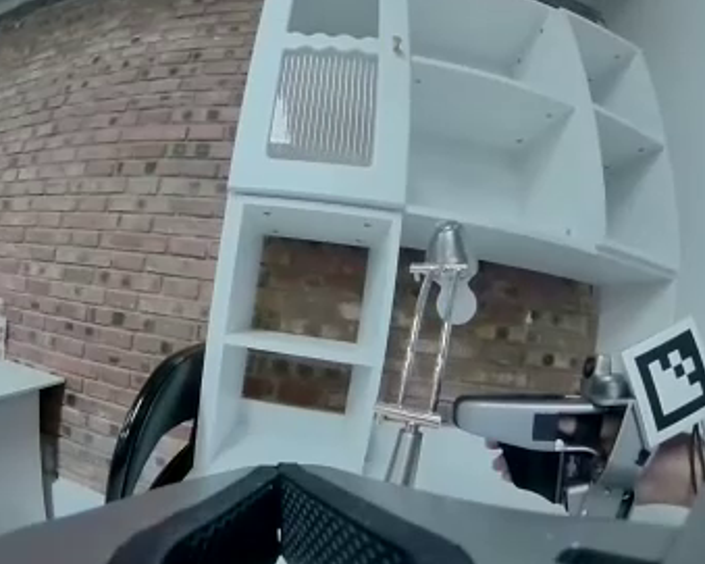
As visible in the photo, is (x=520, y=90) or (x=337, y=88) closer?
(x=337, y=88)

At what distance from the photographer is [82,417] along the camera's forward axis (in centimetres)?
67.9

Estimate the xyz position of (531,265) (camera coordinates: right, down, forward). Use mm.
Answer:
(456, -45, 791)

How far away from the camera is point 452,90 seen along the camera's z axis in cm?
64.0

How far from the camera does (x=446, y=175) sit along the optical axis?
80.3 cm

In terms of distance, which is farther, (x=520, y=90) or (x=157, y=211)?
(x=157, y=211)

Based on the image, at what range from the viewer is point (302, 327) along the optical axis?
0.794 metres

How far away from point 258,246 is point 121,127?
0.665 meters

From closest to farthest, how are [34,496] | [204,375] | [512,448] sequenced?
[512,448], [204,375], [34,496]

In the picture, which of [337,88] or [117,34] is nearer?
[337,88]

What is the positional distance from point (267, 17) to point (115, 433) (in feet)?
3.783

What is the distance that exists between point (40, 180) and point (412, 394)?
1387 mm

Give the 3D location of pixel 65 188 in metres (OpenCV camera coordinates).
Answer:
(-0.908, -0.333, 0.732)

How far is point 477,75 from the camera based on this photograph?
0.585m

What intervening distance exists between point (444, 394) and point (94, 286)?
105.0 centimetres

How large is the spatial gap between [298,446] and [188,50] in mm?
1227

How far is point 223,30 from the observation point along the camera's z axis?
0.840 metres

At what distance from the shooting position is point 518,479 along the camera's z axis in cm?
23.0

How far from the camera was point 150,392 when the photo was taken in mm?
322

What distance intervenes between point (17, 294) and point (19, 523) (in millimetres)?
774

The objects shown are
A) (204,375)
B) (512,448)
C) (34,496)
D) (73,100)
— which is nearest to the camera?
(512,448)

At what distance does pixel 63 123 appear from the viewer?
0.746m

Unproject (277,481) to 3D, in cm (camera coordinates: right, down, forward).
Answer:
(-2.2, 6.6, 8.9)
